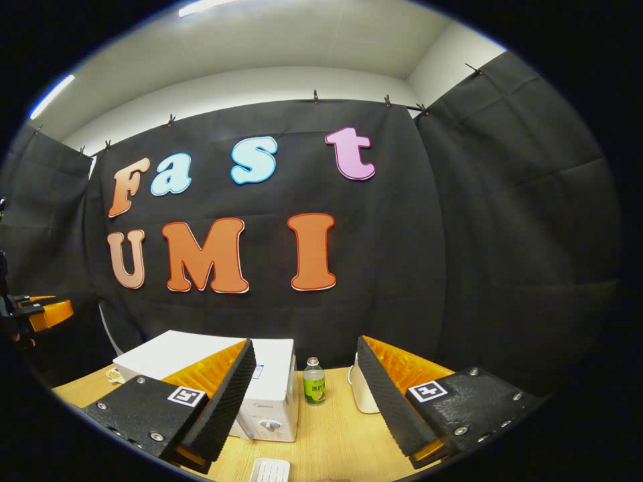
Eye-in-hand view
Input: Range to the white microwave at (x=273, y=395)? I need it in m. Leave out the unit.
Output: 0.254
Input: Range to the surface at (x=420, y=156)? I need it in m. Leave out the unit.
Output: 0.826
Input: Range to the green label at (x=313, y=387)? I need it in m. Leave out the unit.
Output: 0.417
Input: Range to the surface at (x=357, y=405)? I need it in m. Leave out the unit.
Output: 0.391
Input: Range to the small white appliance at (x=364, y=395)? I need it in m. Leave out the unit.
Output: 0.369
